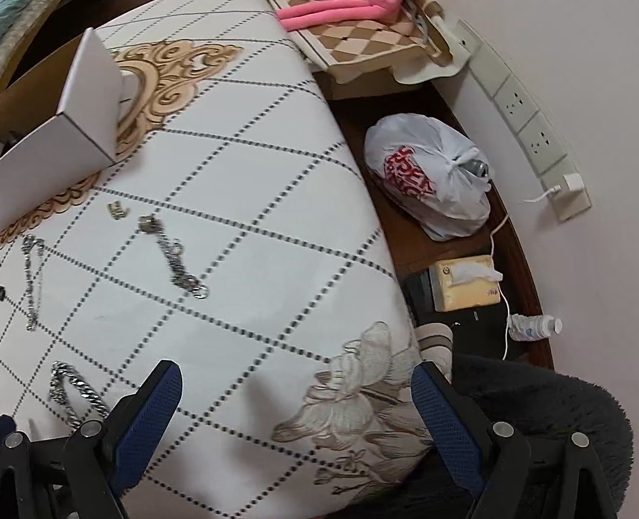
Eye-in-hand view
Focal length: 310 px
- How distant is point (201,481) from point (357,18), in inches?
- 31.7 inches.
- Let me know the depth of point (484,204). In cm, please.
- 56.2 centimeters.
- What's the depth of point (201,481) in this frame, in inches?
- 5.4 inches.
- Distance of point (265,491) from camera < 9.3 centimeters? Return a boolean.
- False
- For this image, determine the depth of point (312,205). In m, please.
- 0.181 meters.
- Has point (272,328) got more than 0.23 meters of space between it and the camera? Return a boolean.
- False
